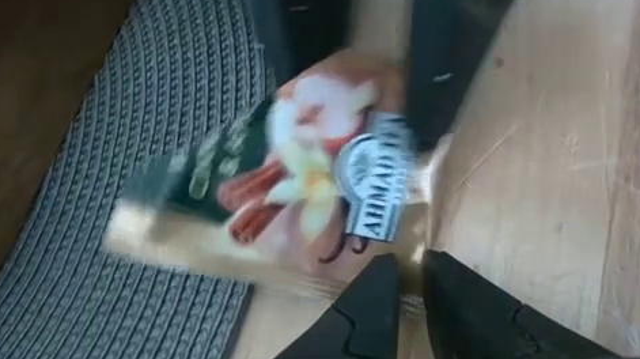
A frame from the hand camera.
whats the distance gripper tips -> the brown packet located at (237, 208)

I'd put it at 4.4 centimeters.

